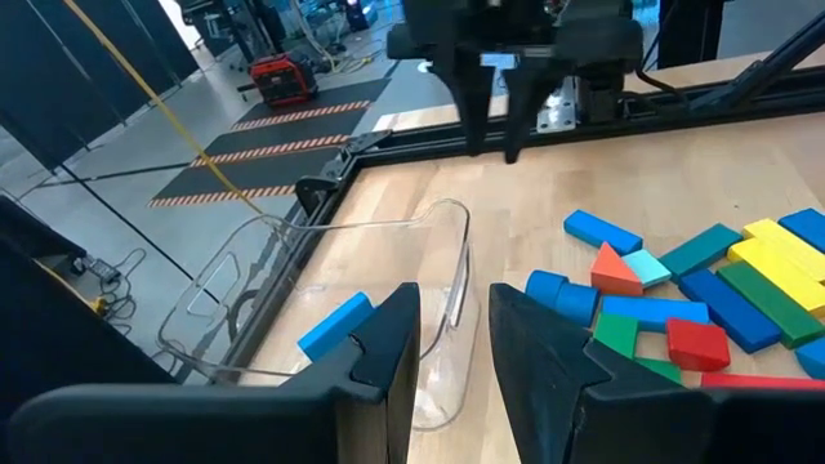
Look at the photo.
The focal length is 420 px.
Suppose a camera move to centre the long green block near (801, 328) is too large. Which side of centre will the long green block near (801, 328) end up on, right or left? left
Which half of the photo should I crop off to remove the yellow block near (780, 271), left or right? right
To increase the gap between the yellow block near (780, 271) and the short blue block near (356, 309) by moving only the yellow block near (780, 271), do I sweep it right or left in the image? right
Answer true or false: the short blue block near (356, 309) is to the right of the long green block near (801, 328). false
